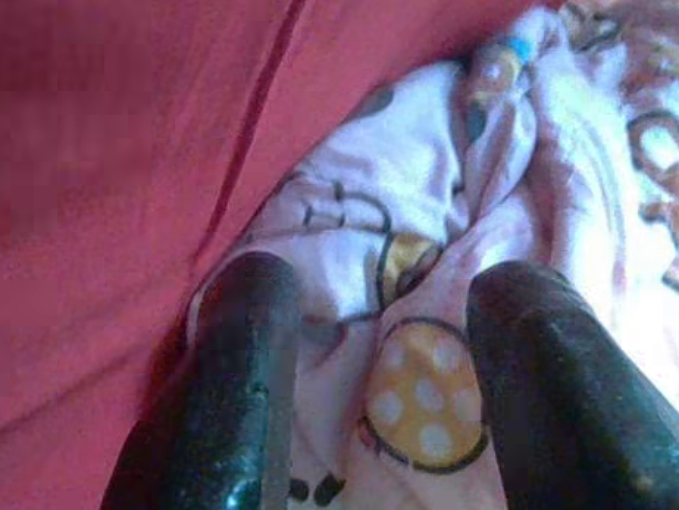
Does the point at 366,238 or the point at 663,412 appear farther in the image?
the point at 366,238

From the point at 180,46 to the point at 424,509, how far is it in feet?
0.76

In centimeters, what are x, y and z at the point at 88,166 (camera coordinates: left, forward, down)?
(4.3, 10.0, -1.5)

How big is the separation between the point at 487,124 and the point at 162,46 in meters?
0.31

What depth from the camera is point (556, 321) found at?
7.6 cm

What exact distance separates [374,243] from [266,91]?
17.3 cm

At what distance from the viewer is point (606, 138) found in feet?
1.29

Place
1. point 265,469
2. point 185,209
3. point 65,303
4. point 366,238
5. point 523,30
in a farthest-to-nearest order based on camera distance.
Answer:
point 523,30
point 366,238
point 185,209
point 65,303
point 265,469

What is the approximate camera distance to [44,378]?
14.9cm

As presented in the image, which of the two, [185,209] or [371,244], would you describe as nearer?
[185,209]

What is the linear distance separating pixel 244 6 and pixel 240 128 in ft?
0.15

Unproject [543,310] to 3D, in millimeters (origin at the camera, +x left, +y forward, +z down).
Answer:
(-27, 79, 8)

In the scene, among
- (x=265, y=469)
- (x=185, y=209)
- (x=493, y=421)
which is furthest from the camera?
(x=185, y=209)

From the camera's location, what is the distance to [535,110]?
0.39m

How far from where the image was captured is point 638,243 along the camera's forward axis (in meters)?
0.37

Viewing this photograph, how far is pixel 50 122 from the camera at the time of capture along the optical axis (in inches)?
3.25

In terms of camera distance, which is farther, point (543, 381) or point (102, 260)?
point (102, 260)

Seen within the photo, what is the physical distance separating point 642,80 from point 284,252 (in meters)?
0.45

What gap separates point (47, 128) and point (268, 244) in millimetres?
216

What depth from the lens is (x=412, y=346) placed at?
0.28m

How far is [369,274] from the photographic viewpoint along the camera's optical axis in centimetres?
30.3

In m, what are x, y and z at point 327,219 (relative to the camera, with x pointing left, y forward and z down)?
(0.007, 0.302, -0.018)

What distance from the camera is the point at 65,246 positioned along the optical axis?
0.12m
